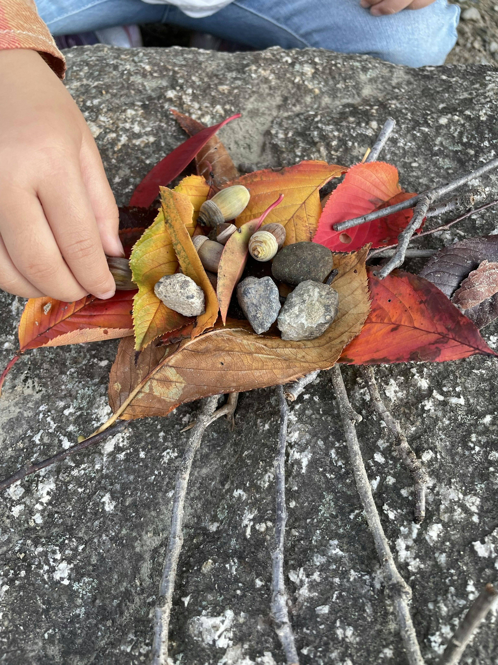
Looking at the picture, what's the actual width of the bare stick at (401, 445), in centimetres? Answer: Maybe 0.5 cm.
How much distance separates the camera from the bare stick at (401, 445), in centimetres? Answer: It's roughly 23.8 cm from the lens.
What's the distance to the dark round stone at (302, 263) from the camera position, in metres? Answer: About 0.231 m.
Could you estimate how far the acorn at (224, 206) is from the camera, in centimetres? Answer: It's 24.2 cm away.
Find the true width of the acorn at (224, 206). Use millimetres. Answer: Just about 11 mm.
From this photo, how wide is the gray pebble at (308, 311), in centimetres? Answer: It measures about 1.8 cm.
